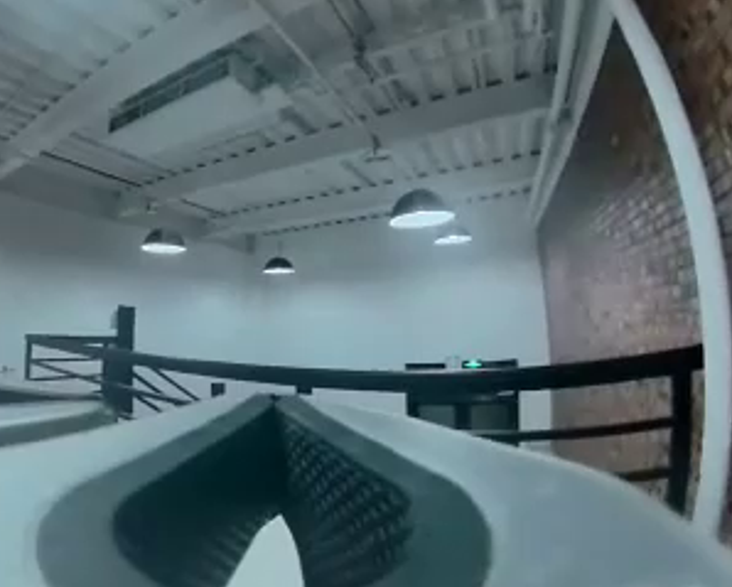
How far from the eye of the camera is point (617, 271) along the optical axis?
2.35 metres

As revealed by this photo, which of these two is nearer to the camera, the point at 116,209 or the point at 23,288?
the point at 23,288

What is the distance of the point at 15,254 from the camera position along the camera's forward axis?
321.3 centimetres

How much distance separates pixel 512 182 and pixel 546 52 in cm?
251.2

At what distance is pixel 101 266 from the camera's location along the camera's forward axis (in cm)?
433.6

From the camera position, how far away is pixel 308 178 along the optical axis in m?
4.86

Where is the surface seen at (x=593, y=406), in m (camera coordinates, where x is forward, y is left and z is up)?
(3.296, -2.059, -1.063)

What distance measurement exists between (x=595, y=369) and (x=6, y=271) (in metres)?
5.28

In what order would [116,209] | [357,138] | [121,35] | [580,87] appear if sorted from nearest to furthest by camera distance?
[121,35]
[580,87]
[357,138]
[116,209]

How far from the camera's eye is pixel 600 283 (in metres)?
2.82

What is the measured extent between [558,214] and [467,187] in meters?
1.35

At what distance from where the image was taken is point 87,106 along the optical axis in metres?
1.97

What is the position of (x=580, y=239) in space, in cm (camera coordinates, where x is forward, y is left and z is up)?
(325.5, -194.9, 41.5)

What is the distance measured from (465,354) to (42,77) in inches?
269.26

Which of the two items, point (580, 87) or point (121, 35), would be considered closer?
point (121, 35)

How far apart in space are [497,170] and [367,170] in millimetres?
1781

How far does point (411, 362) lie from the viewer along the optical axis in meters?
6.81

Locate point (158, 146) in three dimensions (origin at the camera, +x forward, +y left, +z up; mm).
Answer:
(2665, 1759, 1230)

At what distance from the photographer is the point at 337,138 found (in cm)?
337.7

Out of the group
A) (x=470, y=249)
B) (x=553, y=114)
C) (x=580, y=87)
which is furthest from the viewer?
(x=470, y=249)

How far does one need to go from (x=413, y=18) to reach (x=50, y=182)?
184.92 inches

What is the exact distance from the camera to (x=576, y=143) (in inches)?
108.38

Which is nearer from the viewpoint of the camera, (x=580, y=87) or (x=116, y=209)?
(x=580, y=87)
